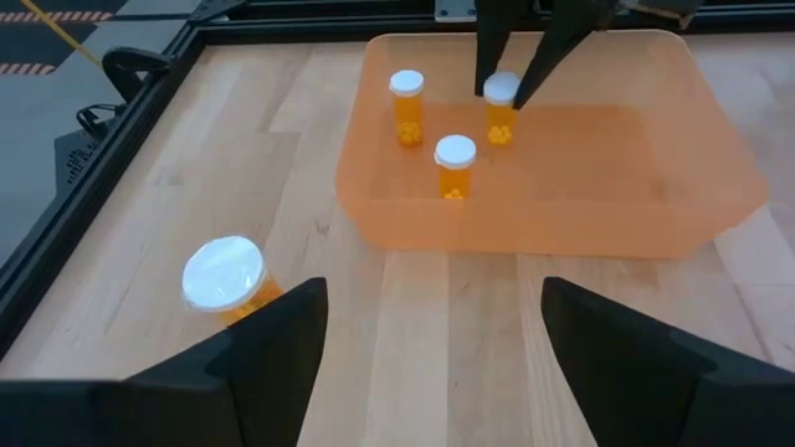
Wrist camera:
<question>Looking at this frame, should the TCP go left to align with the orange tray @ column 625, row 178? Return a boolean.</question>
<answer>false</answer>
<question>Check the distance from my fingertips to the white-capped amber medicine bottle @ column 230, row 286. A rough figure will do. Answer in a sentence.</question>
<answer>The straight-line distance between the gripper tips and the white-capped amber medicine bottle @ column 230, row 286 is 15 cm.</answer>
<question>Find the gripper-frame vertical offset from the pointing axis to the small amber medicine bottle @ column 454, row 155. A rough figure will do. Answer in a sentence.</question>
<answer>In the eye-in-hand camera, the up/down gap between the gripper's aim and the small amber medicine bottle @ column 454, row 155 is 1 cm up.</answer>
